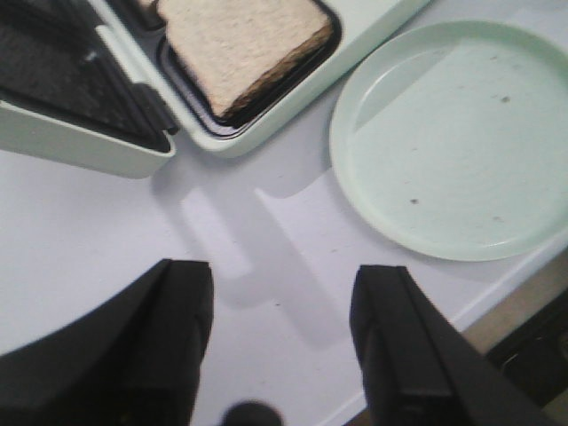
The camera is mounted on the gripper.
Judging by eye, the spot at pixel [182, 220] is 39.6 cm from the camera.
In camera coordinates, the spot at pixel [461, 393] has a depth of 7.1 cm.
The depth at the spot at pixel [38, 95] is 23.1 cm.
The camera sees the spot at pixel [43, 282] at a depth of 42.7 cm.
The vector from the spot at pixel [221, 96] to the spot at pixel [345, 361] has a length of 21.5 cm.
In this image, the depth of the spot at pixel [221, 96] is roughly 32.2 cm.
Of the spot at pixel [345, 361] and the spot at pixel [54, 156], the one farther from the camera is the spot at pixel [345, 361].
